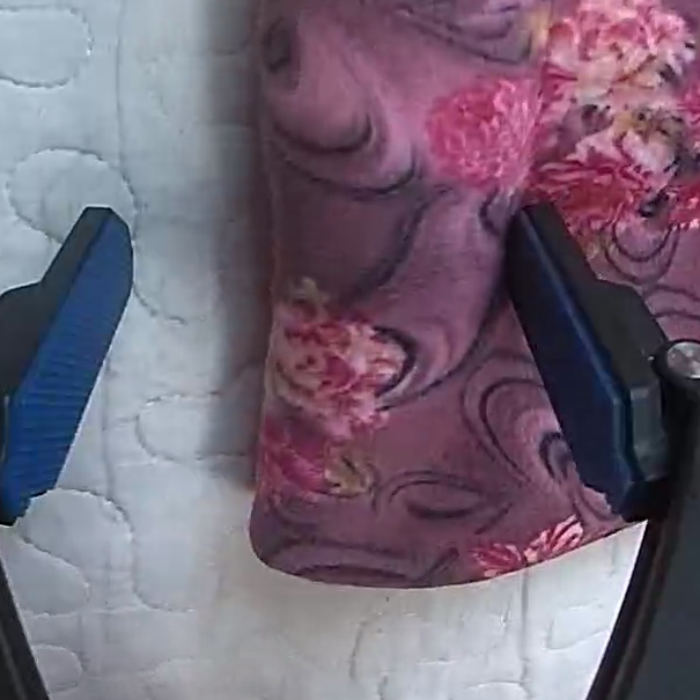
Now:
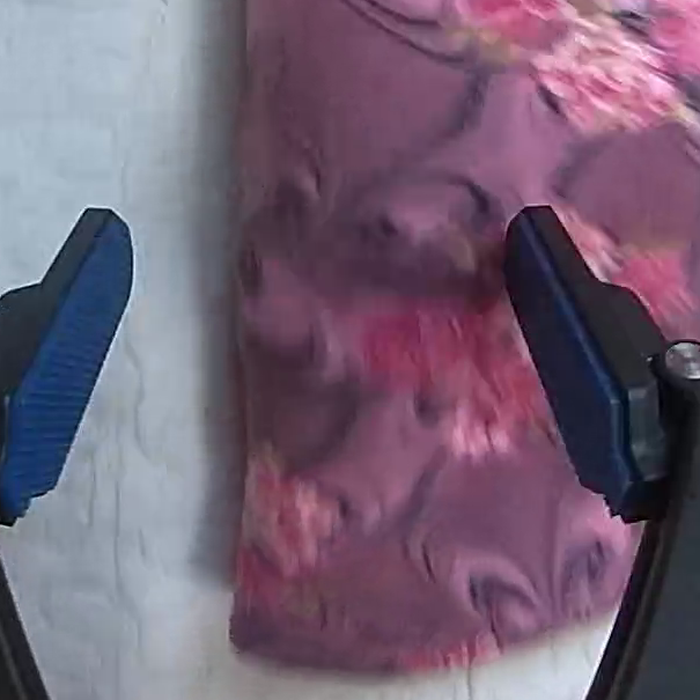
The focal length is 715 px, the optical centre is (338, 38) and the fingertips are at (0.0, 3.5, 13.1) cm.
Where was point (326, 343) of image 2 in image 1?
[384, 122]
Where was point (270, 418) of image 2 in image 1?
[309, 239]
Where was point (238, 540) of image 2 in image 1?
[260, 420]
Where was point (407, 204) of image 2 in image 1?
out of view
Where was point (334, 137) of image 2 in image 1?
out of view
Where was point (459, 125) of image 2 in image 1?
out of view
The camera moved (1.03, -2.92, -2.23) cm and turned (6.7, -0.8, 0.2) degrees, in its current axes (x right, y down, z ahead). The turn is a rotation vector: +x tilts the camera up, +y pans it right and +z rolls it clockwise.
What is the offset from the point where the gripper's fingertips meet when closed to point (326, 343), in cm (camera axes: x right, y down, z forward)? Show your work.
Same point in image 1: (384, 122)
Lens distortion: too large to triangulate
Depth ≈ 12.2 cm
Right of the camera ≈ -0.2 cm
Down from the camera ≈ 5.6 cm
Offset = (right, down, depth) - fingertips = (-0.2, 5.6, 12.2) - (0.0, 3.5, 13.1) = (-0.2, 2.1, -0.9) cm
Between the fingers? maybe
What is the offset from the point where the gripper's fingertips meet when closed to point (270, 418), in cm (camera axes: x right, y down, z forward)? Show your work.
Same point in image 1: (309, 239)
Lens distortion: too large to triangulate
Depth ≈ 12.3 cm
Right of the camera ≈ -1.3 cm
Down from the camera ≈ 7.3 cm
Offset = (right, down, depth) - fingertips = (-1.3, 7.3, 12.3) - (0.0, 3.5, 13.1) = (-1.3, 3.8, -0.8) cm
Between the fingers? no
